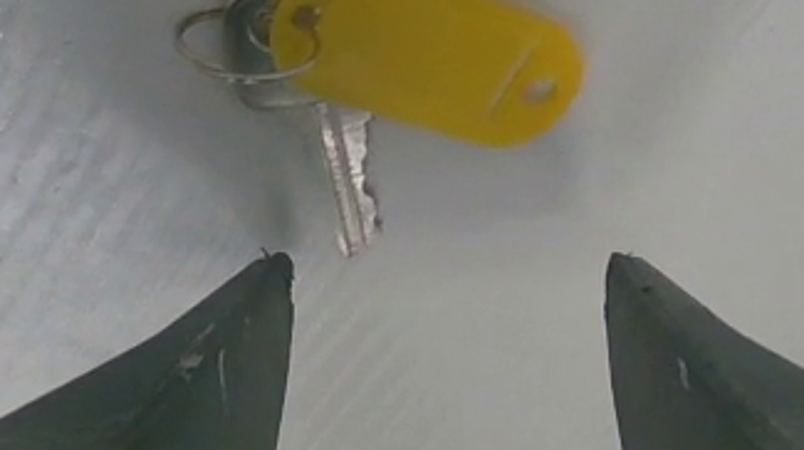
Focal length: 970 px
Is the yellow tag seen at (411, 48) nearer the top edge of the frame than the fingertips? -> Yes.
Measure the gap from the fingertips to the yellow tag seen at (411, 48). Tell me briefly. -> Approximately 3.8 centimeters.
